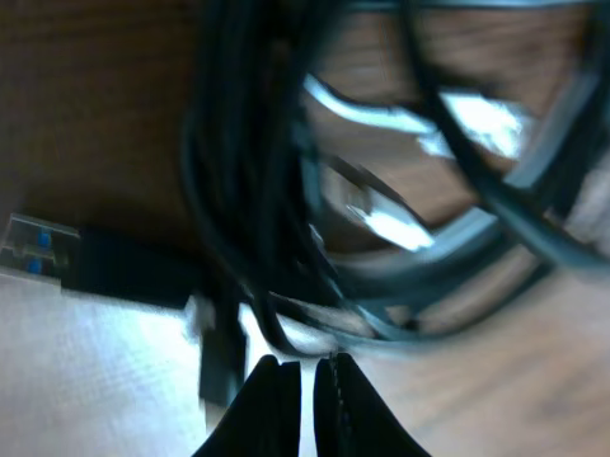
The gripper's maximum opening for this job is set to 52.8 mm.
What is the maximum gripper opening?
The maximum gripper opening is 52.8 mm.

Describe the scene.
A blurry close-up shows a tangle of black cables on a brownish surface. A plug with a metal end and blue marks lies at the left, and some shiny, pale connectors are among the cables. Two dark gripper tips show at the bottom edge.

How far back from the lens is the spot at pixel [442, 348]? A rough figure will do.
14 centimetres.

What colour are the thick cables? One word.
Black

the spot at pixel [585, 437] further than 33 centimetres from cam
No.

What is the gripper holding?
Nothing clearly in its grip

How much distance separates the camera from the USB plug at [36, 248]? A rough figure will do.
8 centimetres.

